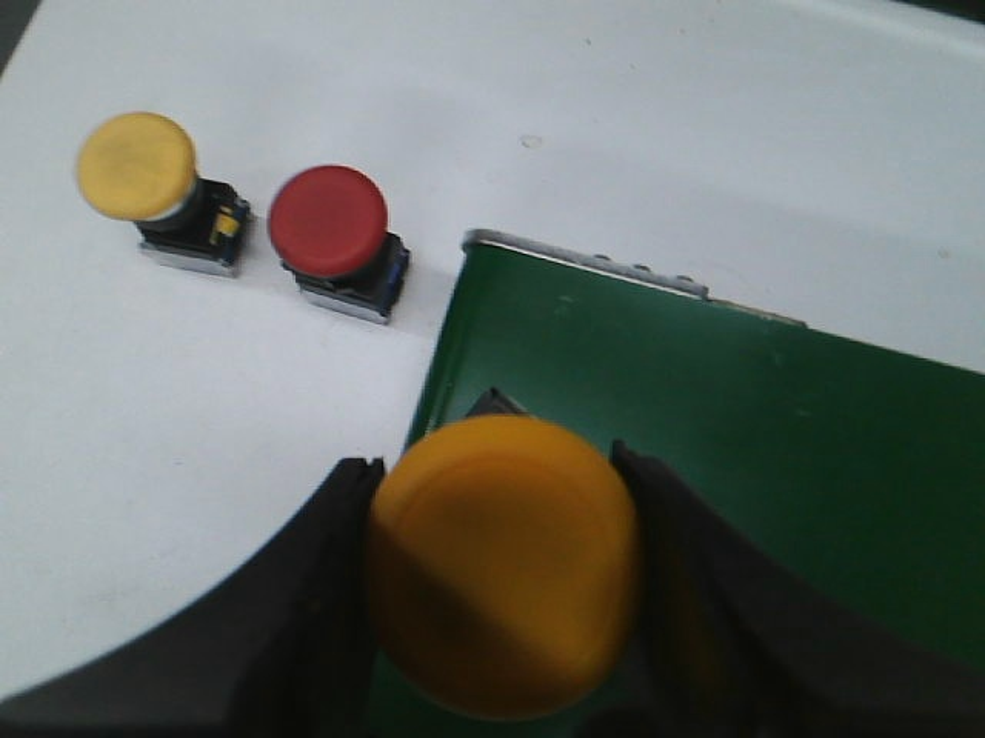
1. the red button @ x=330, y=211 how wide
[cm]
Roughly 3.7 centimetres.
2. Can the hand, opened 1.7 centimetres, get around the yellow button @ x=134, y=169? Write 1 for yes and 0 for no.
0
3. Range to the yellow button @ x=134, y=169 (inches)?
About 9.6 inches from the camera.
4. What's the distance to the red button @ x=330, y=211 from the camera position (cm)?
Roughly 24.0 centimetres from the viewpoint.
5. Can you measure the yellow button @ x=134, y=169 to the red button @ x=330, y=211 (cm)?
Somewhere around 6.4 centimetres.
